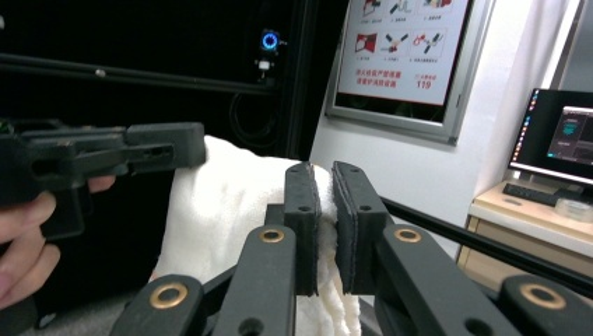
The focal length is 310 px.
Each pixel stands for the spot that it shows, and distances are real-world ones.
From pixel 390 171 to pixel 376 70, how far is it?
44.0 cm

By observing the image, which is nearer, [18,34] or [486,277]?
[18,34]

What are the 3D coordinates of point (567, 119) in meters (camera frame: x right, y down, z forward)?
(1.096, -0.194, 1.219)

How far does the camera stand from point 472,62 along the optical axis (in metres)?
1.052

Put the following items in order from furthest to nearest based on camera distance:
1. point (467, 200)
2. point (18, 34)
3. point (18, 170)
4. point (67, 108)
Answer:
point (467, 200) → point (67, 108) → point (18, 34) → point (18, 170)

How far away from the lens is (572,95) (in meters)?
1.203

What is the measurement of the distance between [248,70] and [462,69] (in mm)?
812

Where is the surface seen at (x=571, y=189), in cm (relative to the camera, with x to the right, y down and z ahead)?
(121.0, 9.6, 132.5)

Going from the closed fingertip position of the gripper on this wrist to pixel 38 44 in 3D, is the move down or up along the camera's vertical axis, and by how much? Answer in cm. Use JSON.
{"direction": "up", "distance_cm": 33.3}

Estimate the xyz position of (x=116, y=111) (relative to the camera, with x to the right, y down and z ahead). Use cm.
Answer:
(-59.0, -18.6, 99.6)

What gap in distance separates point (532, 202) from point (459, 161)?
1.052ft

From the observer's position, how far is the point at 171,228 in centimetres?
17.5

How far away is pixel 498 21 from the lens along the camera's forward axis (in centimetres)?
99.8

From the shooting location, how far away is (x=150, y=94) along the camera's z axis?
104.2 centimetres

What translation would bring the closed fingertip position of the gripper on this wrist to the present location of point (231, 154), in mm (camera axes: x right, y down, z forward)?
(-48, -15, 75)

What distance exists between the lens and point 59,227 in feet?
0.517

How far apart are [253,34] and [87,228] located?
100.0cm

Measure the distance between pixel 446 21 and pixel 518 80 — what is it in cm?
33.4

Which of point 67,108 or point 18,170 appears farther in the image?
point 67,108

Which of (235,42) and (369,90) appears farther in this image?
(369,90)

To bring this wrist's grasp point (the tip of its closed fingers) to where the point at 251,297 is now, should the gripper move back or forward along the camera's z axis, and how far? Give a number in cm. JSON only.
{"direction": "back", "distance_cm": 6.2}

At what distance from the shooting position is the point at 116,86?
0.964m

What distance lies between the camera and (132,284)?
1353 millimetres

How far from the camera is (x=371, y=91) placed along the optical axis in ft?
4.410

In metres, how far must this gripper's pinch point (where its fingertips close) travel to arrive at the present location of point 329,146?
1.453

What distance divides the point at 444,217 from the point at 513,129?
19.60 inches

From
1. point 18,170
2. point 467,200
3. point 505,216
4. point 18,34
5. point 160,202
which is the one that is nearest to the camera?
point 18,170
